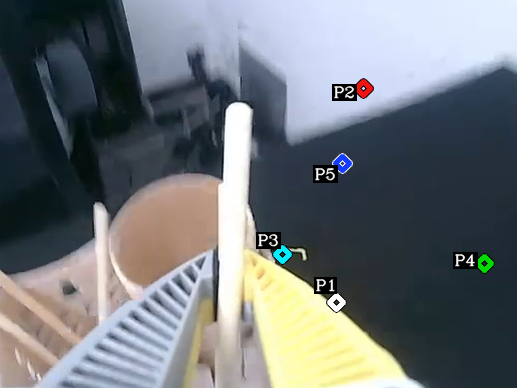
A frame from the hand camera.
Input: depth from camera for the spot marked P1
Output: 16.5 inches
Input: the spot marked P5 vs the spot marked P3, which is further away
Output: The spot marked P5
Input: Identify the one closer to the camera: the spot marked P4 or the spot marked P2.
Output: The spot marked P4
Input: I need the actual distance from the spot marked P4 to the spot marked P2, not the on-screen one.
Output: 24.2 inches
